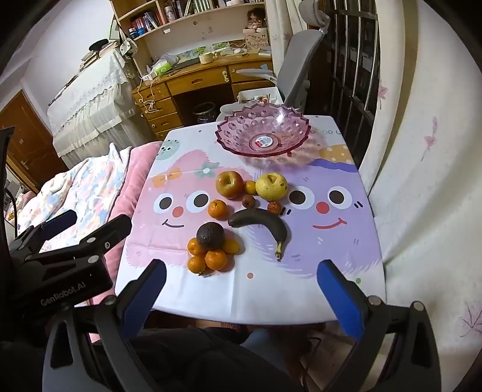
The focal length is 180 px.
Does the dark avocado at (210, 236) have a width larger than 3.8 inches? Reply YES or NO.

NO

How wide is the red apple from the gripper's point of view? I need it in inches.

About 2.6 inches

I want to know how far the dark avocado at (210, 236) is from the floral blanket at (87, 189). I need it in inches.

About 39.4 inches

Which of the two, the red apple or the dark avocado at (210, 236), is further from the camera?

The red apple

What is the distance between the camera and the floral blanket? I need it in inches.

About 32.3 inches

